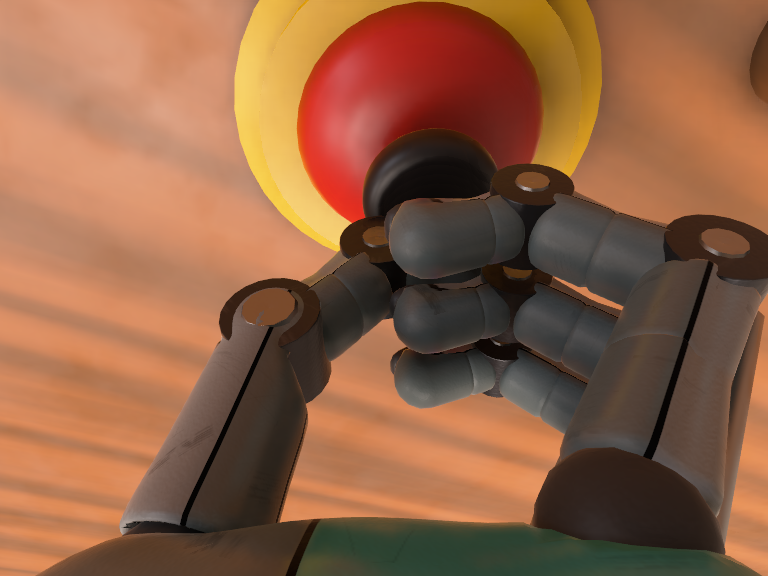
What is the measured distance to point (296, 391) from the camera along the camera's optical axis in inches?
3.06

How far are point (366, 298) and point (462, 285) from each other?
0.02 metres

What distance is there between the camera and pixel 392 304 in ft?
0.31

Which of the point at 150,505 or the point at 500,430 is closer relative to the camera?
the point at 150,505

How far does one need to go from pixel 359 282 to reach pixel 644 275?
48 millimetres

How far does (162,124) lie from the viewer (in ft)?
0.47

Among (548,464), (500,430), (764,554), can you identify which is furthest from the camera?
(764,554)

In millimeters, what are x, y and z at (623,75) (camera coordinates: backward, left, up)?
(-138, -68, 60)

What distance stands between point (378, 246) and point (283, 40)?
0.195 ft

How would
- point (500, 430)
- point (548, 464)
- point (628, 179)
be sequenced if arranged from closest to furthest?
point (628, 179) → point (500, 430) → point (548, 464)

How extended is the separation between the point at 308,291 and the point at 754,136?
0.15 m

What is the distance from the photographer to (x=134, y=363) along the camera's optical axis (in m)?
0.21

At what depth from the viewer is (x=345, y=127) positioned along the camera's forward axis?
0.400 feet

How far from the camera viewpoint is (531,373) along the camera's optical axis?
0.331 ft

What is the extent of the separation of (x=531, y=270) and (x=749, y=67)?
0.343ft

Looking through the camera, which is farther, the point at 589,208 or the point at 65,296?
the point at 65,296

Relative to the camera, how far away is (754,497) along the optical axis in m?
0.32

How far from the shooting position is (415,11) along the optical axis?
11.2cm

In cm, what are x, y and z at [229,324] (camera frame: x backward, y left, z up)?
(-8.4, 2.7, -0.6)

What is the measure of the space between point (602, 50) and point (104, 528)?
38.3cm

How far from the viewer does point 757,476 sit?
0.996 ft

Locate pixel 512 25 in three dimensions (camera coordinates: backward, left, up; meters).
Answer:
(-0.117, -0.031, 0.063)

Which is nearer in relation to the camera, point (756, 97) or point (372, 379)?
point (756, 97)
